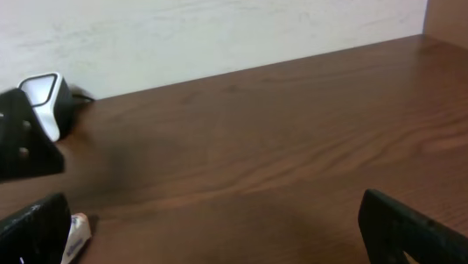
Straight-line range from the fingertips to the packet seen at (79, 228): 24.3 centimetres.
